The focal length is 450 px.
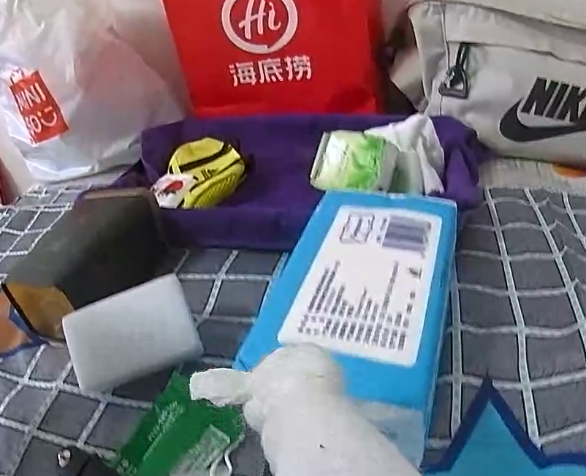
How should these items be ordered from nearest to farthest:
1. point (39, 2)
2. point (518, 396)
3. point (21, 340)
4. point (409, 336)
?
point (409, 336), point (518, 396), point (21, 340), point (39, 2)

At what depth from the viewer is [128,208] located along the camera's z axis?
334 mm

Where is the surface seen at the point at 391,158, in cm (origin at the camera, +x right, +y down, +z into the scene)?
(7.7, -6.5, 35.2)

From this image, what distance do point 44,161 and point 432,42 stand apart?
512mm

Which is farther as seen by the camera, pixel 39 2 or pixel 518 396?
pixel 39 2

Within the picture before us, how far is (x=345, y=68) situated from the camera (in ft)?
1.539

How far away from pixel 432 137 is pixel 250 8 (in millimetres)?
246

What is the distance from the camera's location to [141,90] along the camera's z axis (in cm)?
52.0

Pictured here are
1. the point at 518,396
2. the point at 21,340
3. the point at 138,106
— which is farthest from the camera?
the point at 138,106

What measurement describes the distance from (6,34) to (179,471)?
0.518 meters

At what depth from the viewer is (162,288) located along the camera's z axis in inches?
10.44

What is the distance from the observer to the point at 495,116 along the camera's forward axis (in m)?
0.427

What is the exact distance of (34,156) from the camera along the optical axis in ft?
1.836

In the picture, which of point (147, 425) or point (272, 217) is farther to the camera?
point (272, 217)

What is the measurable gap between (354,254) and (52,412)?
21.9 centimetres

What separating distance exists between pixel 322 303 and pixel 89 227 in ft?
0.650

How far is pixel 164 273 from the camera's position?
35.8 cm

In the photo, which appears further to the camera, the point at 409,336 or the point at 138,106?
the point at 138,106

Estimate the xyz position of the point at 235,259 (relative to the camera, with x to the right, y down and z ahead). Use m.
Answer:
(-0.045, 0.016, 0.354)

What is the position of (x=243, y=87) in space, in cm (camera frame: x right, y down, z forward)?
(-5.8, -18.0, 51.2)

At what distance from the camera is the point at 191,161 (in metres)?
0.462

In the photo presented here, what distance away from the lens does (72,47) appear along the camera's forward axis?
43.7cm

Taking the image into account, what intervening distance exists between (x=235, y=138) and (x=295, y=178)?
121 mm
